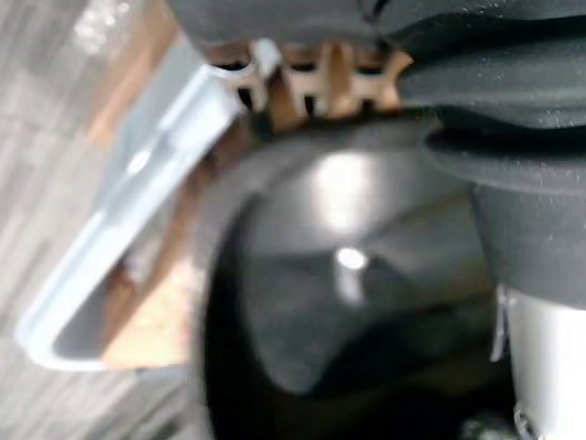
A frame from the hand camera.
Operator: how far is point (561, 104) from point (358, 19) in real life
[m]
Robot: Around 0.049 meters.
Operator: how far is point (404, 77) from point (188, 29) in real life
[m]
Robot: Around 0.060 meters.
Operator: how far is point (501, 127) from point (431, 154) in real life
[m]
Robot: Around 0.016 meters.
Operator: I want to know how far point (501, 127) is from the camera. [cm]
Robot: Around 6.1 centimeters.
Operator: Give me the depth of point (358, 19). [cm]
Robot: Around 7.8 centimeters.
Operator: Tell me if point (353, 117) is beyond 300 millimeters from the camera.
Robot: No.
